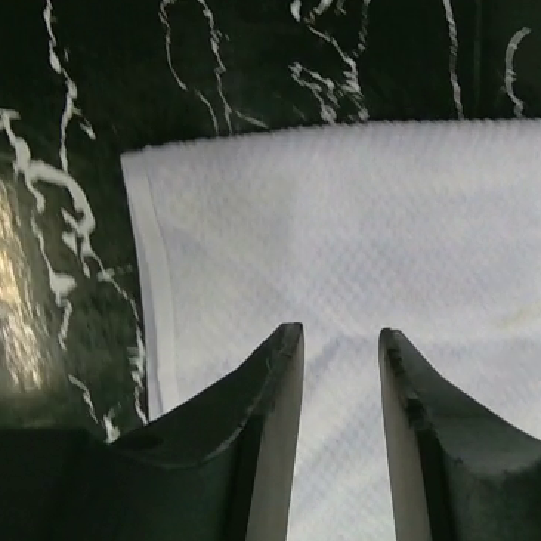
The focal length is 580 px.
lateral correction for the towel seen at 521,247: Right
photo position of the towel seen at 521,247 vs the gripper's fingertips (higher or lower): Higher
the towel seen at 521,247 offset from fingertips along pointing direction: 84 mm
